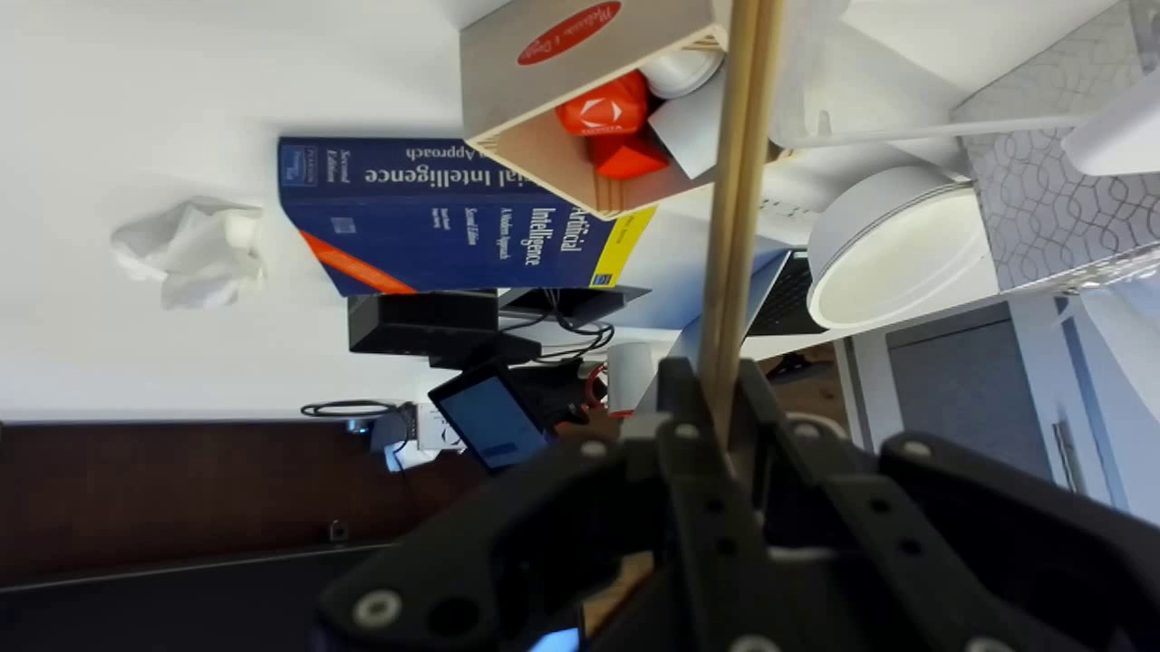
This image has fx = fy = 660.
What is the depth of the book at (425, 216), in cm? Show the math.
Physical size ~ 23.8 cm
Edges: (288, 216), (651, 216)
Size in the image = 651 - 288 = 363 px
Depth = focal length * physical size / size in the image = 660 * 23.8 / 363 = 43.3 cm
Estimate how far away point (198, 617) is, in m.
1.23
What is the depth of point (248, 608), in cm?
127.4
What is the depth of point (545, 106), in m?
0.29
